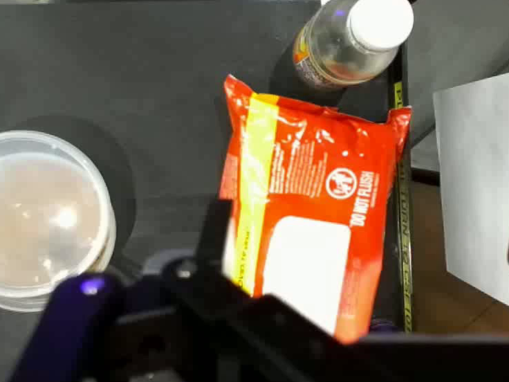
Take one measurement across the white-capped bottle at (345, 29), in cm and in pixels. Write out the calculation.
Physical size ~ 6.0 cm
Edges: (321, 7), (385, 68)
Size in the image = sqrt((385 - 321)**2 + (68 - 7)**2) = 88 px
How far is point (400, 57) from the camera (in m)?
0.426
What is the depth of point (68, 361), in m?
0.086
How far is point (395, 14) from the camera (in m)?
0.292
